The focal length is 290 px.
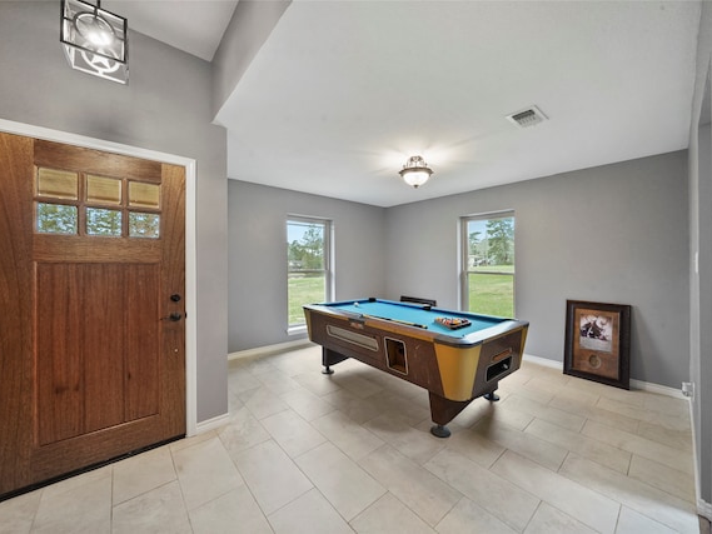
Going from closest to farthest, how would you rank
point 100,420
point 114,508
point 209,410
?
point 114,508
point 100,420
point 209,410

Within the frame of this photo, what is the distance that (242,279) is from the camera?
410cm

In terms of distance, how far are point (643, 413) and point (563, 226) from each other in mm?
2064

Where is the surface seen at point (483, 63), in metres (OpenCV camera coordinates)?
(0.73, -1.16, 1.62)

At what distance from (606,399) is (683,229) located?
1835 mm

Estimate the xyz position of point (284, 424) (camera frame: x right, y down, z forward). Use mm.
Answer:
(-590, 1309, 2388)

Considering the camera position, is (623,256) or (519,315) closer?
(623,256)

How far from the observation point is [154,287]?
6.90ft

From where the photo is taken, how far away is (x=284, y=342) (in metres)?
4.52

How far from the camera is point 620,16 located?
1305mm

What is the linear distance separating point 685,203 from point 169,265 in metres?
4.70

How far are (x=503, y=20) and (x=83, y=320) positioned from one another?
115 inches

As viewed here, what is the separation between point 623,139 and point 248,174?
13.2ft

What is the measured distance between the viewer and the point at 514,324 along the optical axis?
8.09ft

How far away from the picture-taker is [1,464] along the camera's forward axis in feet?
5.40

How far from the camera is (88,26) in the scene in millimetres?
1308

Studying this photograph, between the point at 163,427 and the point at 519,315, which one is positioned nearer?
the point at 163,427

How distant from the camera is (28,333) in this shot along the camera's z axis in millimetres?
1710

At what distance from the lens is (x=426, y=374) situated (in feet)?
7.10

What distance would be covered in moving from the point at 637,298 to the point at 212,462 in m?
4.25

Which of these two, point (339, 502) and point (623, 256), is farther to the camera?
point (623, 256)

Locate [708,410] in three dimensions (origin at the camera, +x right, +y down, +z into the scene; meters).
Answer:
(1.70, 0.69, 1.36)

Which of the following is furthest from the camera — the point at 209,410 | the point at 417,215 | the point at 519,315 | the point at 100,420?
the point at 417,215
